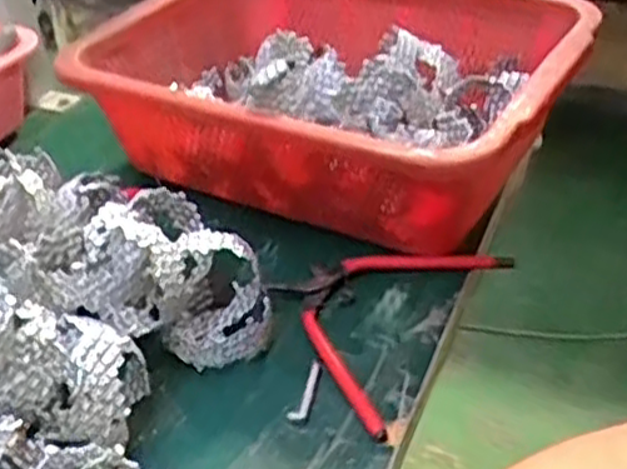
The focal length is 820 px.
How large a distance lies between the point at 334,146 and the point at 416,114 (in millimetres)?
52

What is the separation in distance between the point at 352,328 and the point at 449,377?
0.878 metres

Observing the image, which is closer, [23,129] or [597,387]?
[23,129]

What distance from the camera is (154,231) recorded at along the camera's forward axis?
43.8 centimetres

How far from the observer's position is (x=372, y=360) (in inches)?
18.06

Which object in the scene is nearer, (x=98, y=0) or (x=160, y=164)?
(x=160, y=164)

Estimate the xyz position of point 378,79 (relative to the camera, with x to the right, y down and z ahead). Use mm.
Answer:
(40, -97, 509)

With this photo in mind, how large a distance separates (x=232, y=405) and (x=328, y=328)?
72mm

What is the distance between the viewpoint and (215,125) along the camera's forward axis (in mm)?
508

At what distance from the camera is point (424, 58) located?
0.597 m

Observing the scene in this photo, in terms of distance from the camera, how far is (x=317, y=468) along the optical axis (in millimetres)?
406

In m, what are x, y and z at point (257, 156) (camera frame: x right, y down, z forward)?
(-0.036, -0.049, 0.518)

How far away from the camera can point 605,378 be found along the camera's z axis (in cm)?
140.0

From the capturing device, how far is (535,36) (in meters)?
0.576

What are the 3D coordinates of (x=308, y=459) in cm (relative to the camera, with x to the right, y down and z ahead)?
(-0.2, 11.1, 40.9)

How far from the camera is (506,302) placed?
1.498m

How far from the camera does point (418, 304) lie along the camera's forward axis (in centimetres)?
49.7

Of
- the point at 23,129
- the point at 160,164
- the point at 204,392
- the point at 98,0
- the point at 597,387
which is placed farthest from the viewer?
the point at 98,0

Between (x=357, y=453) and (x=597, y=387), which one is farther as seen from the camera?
(x=597, y=387)

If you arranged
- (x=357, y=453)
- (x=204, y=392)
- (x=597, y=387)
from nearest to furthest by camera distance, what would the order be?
(x=357, y=453), (x=204, y=392), (x=597, y=387)

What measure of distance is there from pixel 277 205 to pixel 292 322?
10.2 centimetres

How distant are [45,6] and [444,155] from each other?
1.822 m

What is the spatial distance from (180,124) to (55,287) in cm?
15.9
